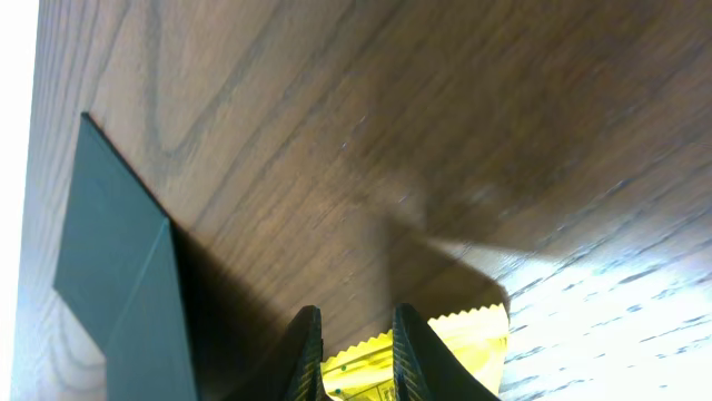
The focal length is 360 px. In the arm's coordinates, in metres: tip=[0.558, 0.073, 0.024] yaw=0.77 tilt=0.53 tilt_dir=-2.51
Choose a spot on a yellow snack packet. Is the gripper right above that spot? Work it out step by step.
Yellow snack packet: pixel (473, 332)
Going straight down, the gripper lands at: (401, 274)
Error right in the image ≈ 0.026 m
Error up in the image ≈ -0.009 m
Image right, in the arm's axes = (cos(yaw), sin(yaw)) = (cos(0.77), sin(0.77)) = (0.718, 0.696)
Image up, in the arm's axes = (-sin(yaw), cos(yaw)) = (-0.696, 0.718)
Move = error right · image right + error up · image up = 0.026 · (0.718, 0.696) + (-0.009) · (-0.696, 0.718) = (0.025, 0.012) m
Target = tip + move = (0.558, 0.073) + (0.025, 0.012) = (0.583, 0.085) m
Distance to move = √(0.025² + 0.012²) = 0.028 m
Lined up (within 0.02 m)? 0.028 ≥ 0.02, so no
